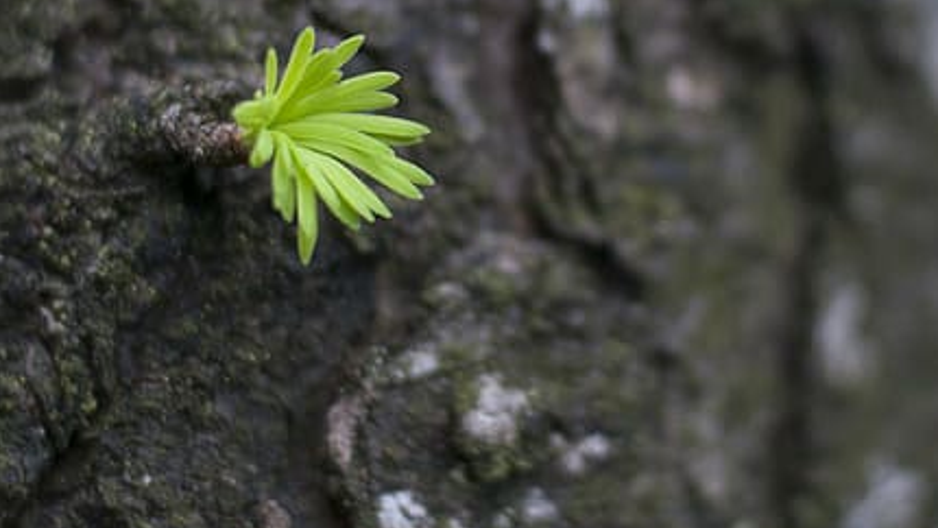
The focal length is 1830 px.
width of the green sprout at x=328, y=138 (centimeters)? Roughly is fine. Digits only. 2
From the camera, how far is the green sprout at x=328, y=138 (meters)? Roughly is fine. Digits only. 0.18
